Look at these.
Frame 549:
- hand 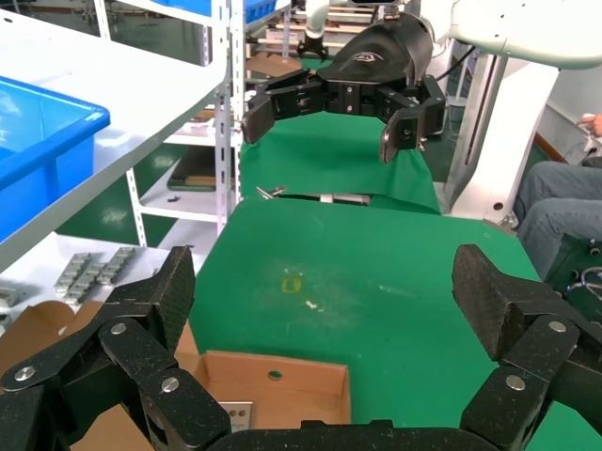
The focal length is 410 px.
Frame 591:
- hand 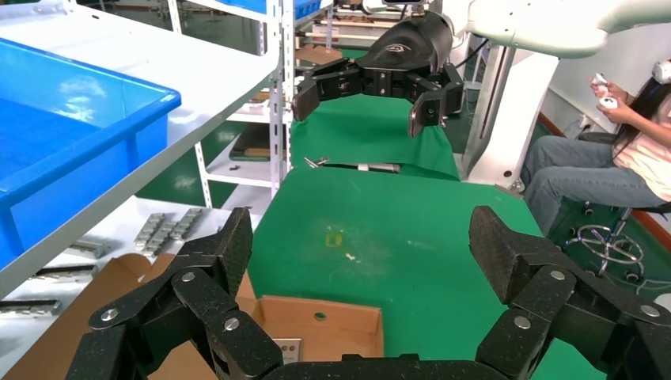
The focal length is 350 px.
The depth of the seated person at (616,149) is 157 cm.
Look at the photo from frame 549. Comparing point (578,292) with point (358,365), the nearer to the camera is point (358,365).
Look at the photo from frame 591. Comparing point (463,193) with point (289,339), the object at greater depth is point (463,193).
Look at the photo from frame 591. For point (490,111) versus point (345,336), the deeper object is point (490,111).
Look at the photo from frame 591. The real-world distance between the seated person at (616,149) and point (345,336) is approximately 171 cm.
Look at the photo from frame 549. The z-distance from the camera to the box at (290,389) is 52 cm.
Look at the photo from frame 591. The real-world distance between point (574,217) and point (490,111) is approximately 94 cm.
